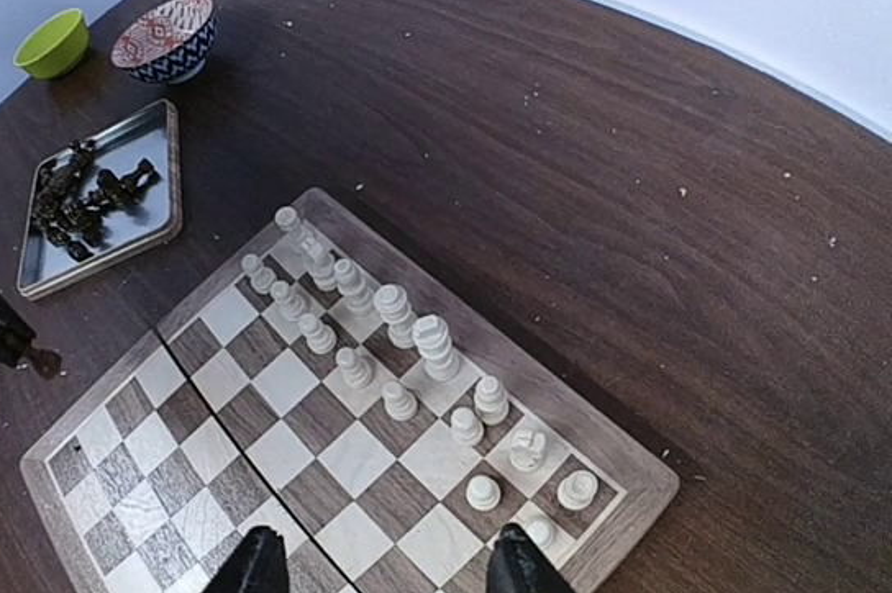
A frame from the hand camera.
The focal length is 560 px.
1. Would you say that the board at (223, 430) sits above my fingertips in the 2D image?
yes
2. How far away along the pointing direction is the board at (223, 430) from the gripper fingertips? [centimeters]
16.5 cm
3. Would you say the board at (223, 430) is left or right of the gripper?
left
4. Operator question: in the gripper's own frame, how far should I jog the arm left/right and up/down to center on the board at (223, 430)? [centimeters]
left by 8.7 cm, down by 12.0 cm
